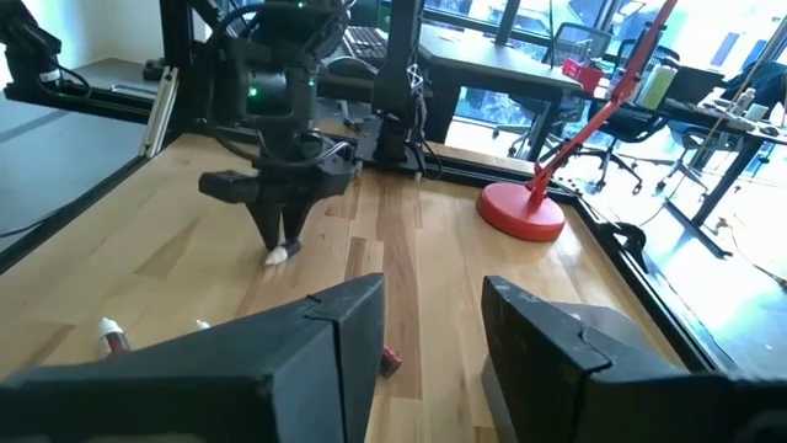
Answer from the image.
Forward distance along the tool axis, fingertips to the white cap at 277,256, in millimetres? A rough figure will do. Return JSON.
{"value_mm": 323}

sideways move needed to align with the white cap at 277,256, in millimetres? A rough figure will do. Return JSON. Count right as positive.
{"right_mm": -156}

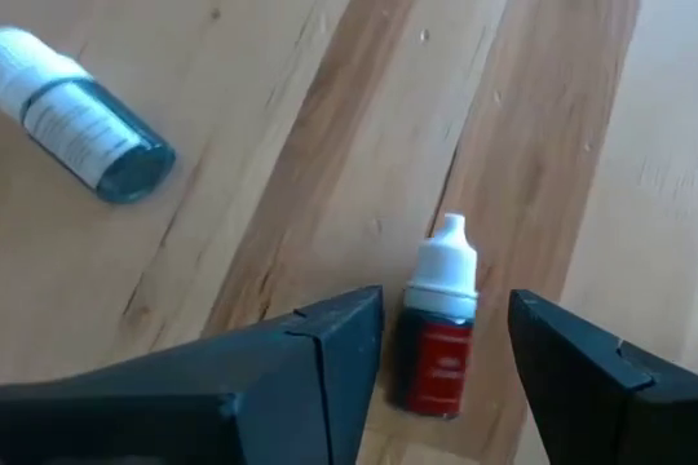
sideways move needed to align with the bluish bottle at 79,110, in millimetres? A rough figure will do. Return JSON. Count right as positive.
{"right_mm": -78}

